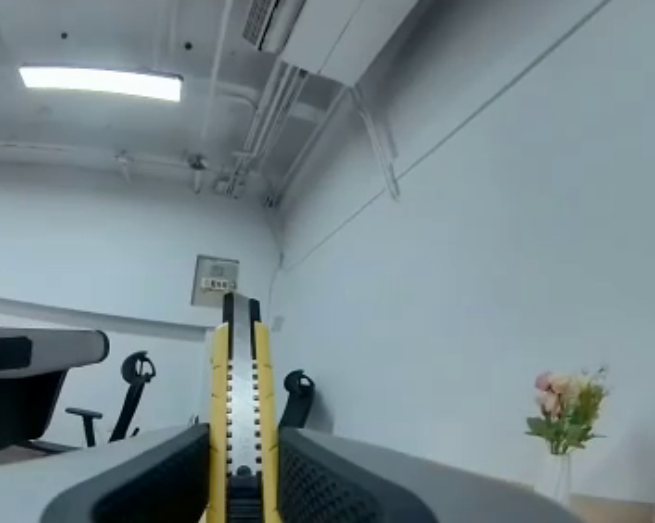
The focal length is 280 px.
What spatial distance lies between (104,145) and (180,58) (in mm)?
1192

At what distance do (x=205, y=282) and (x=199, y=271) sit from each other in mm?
135

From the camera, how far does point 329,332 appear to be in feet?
6.520

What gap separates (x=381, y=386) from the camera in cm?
141.7

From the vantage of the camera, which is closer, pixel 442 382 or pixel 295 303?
pixel 442 382

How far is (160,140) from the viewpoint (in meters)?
2.448

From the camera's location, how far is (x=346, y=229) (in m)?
2.044

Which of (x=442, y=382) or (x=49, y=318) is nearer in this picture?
(x=442, y=382)

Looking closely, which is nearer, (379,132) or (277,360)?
(379,132)

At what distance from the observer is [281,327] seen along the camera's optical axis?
9.273 ft

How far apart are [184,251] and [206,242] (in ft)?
0.880

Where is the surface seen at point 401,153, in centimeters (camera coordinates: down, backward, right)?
(-62.3, -163.1, 44.2)

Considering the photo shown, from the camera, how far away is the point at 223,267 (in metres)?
2.840

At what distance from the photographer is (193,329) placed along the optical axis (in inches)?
100.71

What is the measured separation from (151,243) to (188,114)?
4.485 ft

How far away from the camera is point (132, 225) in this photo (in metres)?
2.465

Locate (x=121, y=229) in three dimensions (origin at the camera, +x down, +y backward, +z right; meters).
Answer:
(-0.398, -2.395, -2.108)

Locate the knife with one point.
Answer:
(240, 386)
